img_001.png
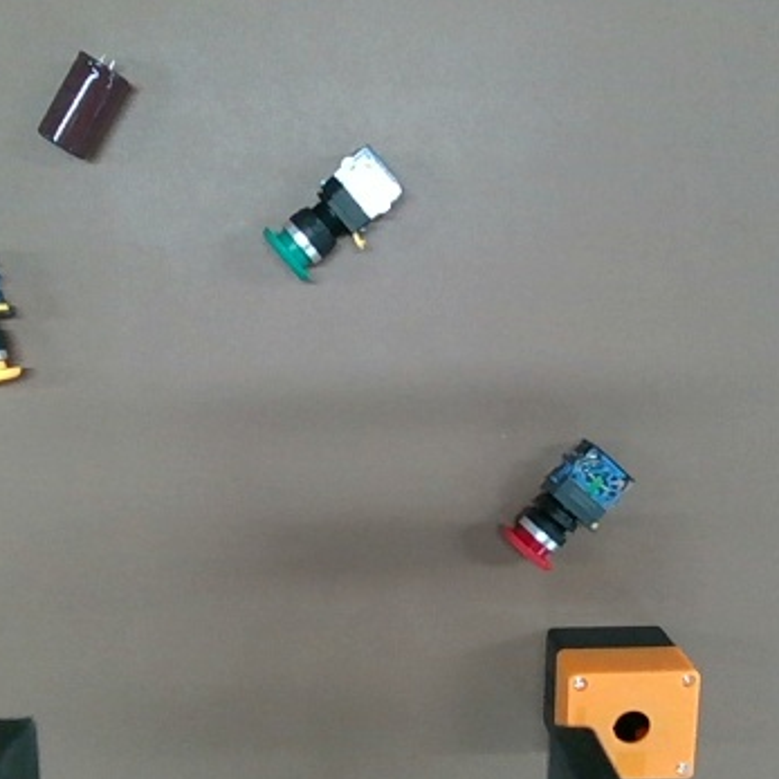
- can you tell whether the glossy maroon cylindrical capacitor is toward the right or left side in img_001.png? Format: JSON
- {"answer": "left"}
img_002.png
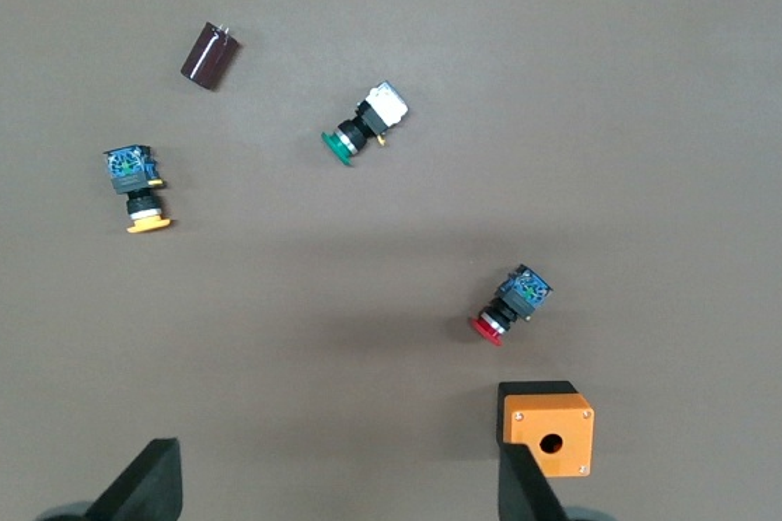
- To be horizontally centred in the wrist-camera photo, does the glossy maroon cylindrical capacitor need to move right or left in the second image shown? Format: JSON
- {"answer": "right"}
